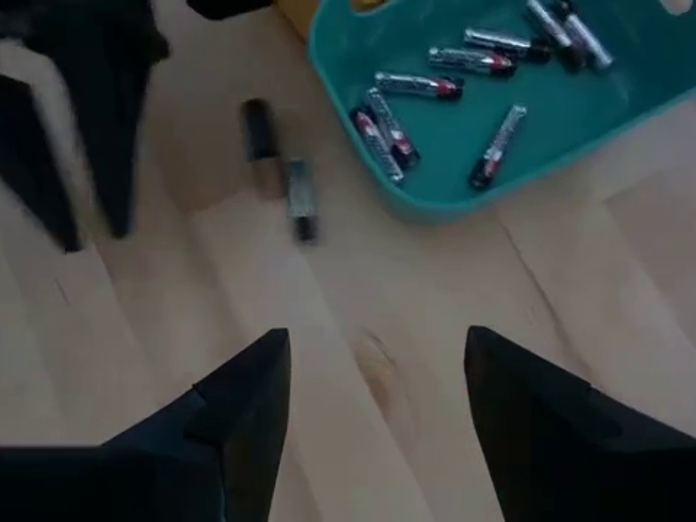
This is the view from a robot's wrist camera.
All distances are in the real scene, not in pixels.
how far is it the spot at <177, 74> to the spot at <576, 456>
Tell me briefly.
Estimated: 25.5 centimeters.
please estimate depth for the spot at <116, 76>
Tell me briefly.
16.7 centimeters.
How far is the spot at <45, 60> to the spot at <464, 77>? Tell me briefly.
Estimated: 22.8 centimeters.
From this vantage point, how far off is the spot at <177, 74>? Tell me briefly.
Around 24.9 centimeters.
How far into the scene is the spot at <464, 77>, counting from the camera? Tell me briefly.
Roughly 24.1 centimeters.
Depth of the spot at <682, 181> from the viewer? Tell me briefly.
Roughly 23.1 centimeters.
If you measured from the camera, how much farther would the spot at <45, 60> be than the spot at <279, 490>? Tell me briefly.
By about 4.4 centimeters.
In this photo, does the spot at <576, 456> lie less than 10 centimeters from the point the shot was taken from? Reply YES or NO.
YES
